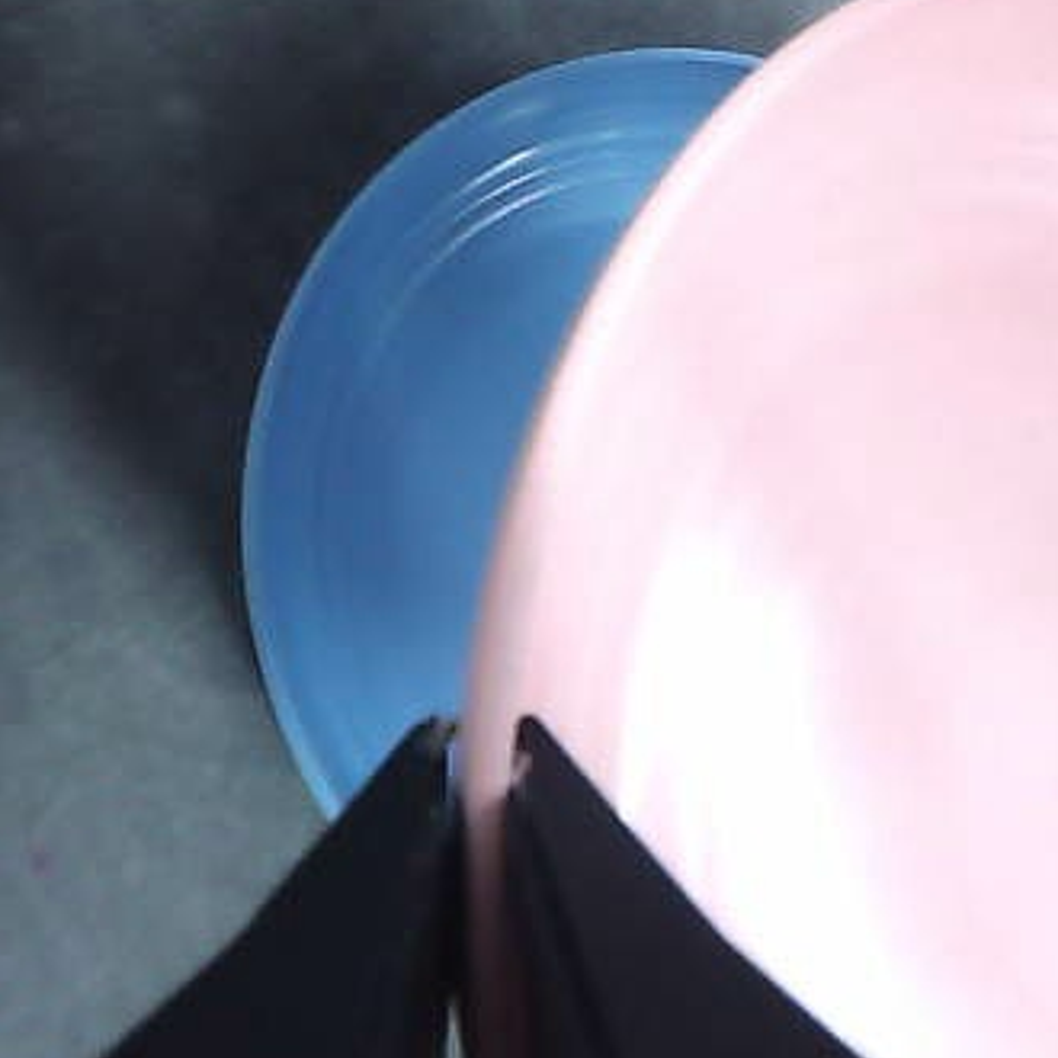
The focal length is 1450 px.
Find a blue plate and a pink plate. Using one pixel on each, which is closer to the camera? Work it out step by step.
Blue plate: at (437, 302), depth: about 29.1 cm
Pink plate: at (985, 569), depth: about 19.3 cm
Comparison: 19.3 < 29.1
Closer: pink plate
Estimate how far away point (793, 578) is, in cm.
17.6
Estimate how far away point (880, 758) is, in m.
0.18
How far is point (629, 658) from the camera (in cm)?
15.8
